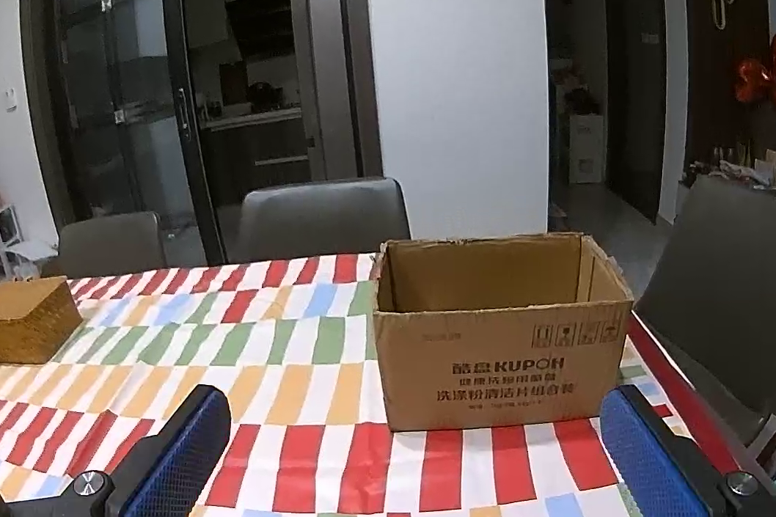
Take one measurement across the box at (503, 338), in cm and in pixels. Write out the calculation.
True size: about 20.2 cm
Opposite edges: (499, 238), (508, 424)
Apparent size = sqrt((508 - 499)^2 + (424 - 238)^2) = 186 px
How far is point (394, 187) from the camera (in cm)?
95.8
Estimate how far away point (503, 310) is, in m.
0.367
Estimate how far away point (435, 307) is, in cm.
53.7
